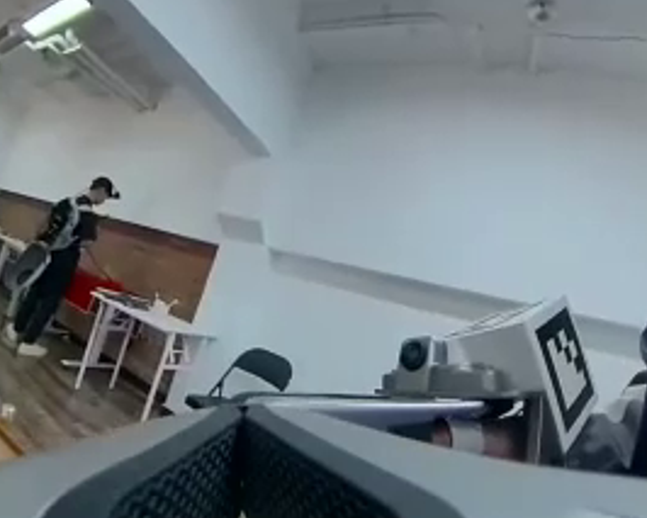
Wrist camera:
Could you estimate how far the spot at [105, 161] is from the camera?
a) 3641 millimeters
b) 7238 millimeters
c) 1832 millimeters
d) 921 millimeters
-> a
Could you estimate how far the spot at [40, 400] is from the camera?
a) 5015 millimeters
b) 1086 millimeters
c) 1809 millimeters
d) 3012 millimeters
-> c
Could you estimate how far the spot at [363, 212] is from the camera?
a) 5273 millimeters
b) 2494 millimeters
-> b
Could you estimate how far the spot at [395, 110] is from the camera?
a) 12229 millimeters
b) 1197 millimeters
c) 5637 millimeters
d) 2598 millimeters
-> d
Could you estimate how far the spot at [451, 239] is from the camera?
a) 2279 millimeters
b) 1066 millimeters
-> a
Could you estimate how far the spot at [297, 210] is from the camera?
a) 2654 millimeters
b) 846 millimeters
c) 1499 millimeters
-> a
